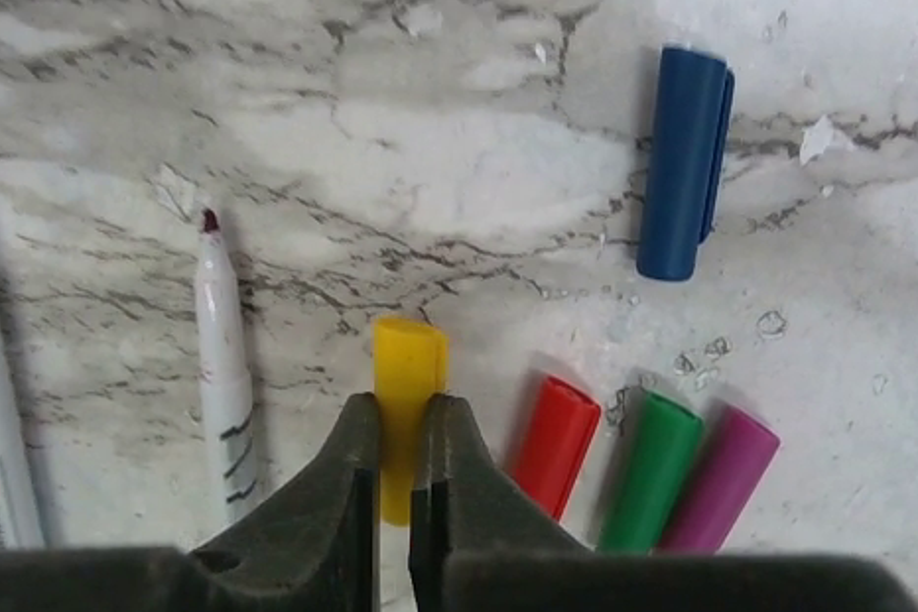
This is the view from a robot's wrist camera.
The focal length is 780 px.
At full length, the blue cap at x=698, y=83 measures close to 40 mm.
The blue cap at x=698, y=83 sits 133 mm from the camera.
